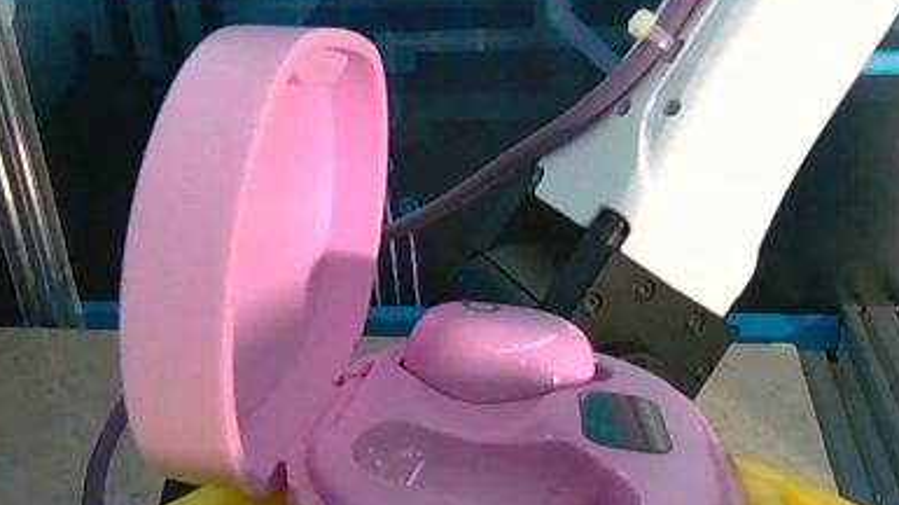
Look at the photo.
Input: How big is the pink earbud along its longest side (centimetres)?
Output: Estimated 1.8cm.
Input: Please give distance of the pink earbud seen at <482, 354> from the lid seen at <262, 349>. In centimetres, please.
Output: About 2.1cm apart.
